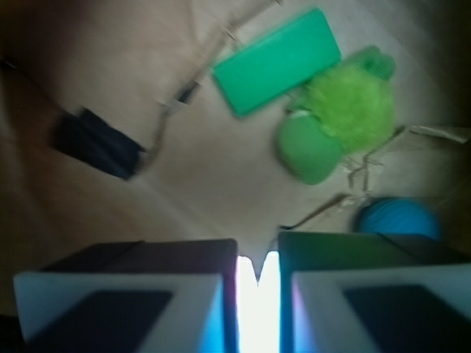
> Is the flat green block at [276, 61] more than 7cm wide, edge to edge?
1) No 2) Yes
1
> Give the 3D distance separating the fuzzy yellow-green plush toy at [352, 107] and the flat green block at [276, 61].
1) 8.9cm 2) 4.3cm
2
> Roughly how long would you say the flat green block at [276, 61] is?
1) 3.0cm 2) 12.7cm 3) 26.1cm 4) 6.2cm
4
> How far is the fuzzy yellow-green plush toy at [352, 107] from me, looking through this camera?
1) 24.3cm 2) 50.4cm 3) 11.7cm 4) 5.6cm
3
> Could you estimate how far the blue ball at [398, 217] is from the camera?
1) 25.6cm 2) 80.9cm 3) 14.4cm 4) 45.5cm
3
